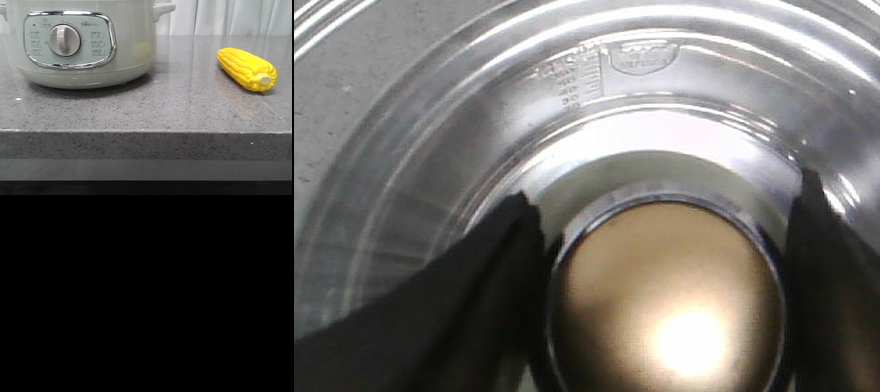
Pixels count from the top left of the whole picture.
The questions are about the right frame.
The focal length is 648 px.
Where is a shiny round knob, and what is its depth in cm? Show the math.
Location: (667, 323)
Edges: (549, 339), (784, 303)
Size in pixels = sqrt((784 - 549)**2 + (339 - 303)**2) = 238 px
Physical size ~ 3.7 cm
Depth = focal length * physical size / size in pixels = 648 * 3.7 / 238 = 10.1 cm
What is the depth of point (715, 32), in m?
0.180
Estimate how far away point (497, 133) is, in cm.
17.7
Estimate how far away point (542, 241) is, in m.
0.115
